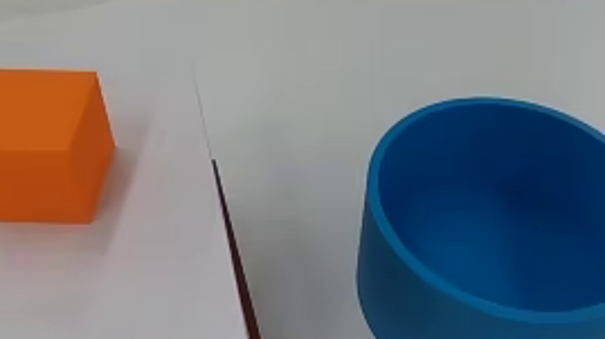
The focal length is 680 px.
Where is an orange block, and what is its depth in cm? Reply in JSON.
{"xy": [32, 147], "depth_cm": 28.3}
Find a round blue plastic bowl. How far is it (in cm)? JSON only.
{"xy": [482, 263], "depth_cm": 48.2}
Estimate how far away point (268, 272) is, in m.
0.481
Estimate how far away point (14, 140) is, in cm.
28.7
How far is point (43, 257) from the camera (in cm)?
29.9
